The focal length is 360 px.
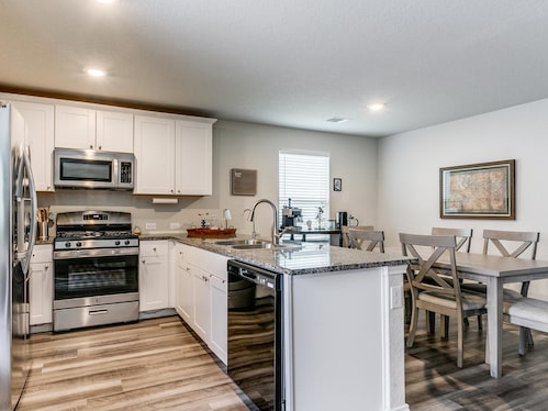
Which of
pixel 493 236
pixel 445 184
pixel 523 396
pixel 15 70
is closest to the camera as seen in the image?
pixel 523 396

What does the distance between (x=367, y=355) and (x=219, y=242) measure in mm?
1786

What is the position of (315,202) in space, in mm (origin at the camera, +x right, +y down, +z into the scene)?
(644, -42, 5675)

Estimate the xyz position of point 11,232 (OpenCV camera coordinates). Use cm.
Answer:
(-150, 15, 197)

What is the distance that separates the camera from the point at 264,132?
17.1ft

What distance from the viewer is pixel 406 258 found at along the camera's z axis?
212cm

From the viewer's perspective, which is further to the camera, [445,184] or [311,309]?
[445,184]

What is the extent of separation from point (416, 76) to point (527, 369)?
2.54 meters

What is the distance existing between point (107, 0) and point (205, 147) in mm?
2410

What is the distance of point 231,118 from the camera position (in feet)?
15.7

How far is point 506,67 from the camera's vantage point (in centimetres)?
321

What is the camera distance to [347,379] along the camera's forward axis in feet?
6.49

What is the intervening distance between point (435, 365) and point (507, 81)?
270 cm

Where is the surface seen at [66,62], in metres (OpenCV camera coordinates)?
(-1.72, -1.19, 2.88)

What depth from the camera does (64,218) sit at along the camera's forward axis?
12.7ft

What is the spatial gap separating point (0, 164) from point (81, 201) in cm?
223

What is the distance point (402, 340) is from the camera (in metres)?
2.12

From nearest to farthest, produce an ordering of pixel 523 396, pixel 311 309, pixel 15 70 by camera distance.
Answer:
pixel 311 309
pixel 523 396
pixel 15 70

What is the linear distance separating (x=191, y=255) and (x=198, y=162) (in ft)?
4.76

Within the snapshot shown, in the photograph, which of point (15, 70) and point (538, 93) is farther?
point (538, 93)

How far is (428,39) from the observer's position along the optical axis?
264 centimetres

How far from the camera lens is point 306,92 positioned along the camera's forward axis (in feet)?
12.4

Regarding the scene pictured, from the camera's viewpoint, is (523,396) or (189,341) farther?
(189,341)
